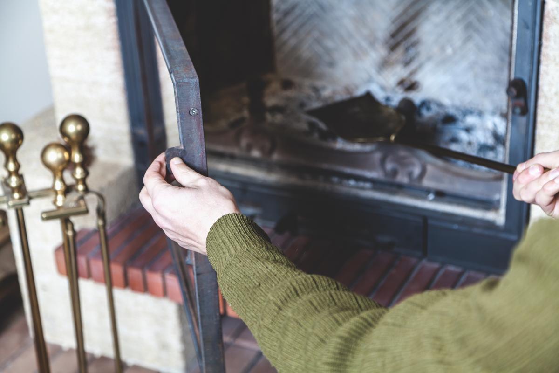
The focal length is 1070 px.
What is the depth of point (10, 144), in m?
1.736
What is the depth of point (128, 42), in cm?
215.6
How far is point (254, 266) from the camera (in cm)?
133.1
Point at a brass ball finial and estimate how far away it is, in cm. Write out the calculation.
Pixel: (75, 142)
Opposite edges: (72, 114), (81, 192)
Apparent size = √((81 − 72)² + (192 − 114)²) = 79 px
True size ≈ 13.0 cm
Depth = focal length × true size / apparent size = 1070 × 13.0 / 79 = 176.1 cm
